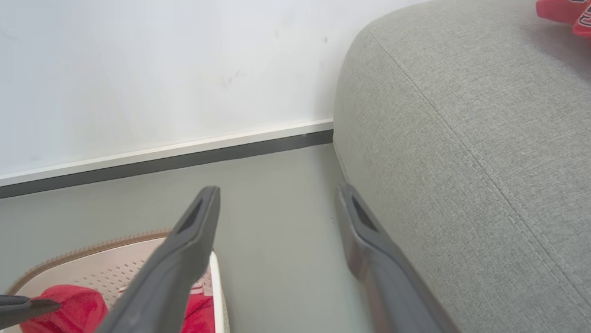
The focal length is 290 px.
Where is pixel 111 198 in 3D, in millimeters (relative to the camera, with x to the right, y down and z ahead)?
(-429, 74, 658)

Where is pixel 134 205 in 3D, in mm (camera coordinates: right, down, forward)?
(-362, 87, 638)

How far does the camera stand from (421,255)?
0.251m

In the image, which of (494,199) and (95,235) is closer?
(494,199)

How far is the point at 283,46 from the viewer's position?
0.554 metres

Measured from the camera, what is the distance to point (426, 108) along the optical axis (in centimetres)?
28.4

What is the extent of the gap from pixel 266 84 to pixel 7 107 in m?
0.512

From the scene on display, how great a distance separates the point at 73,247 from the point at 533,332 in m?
0.728

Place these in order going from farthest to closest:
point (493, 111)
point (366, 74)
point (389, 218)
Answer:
point (366, 74)
point (389, 218)
point (493, 111)

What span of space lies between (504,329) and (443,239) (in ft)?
0.236

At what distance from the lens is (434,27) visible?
347 mm

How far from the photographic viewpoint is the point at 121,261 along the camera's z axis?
1.366ft

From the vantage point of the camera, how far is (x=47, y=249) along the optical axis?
1.878ft

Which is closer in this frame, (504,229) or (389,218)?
(504,229)

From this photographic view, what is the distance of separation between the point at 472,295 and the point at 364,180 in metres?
0.201

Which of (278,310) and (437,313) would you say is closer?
(437,313)

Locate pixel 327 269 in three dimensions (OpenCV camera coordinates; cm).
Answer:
(5.6, 17.8, 49.3)

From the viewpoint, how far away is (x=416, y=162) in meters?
0.274

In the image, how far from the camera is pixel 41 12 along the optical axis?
46.0 cm

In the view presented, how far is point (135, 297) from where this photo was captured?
6.7cm

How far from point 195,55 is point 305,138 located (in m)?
0.290

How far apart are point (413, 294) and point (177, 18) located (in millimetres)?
563

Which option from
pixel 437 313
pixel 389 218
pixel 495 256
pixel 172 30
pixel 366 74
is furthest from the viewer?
pixel 172 30
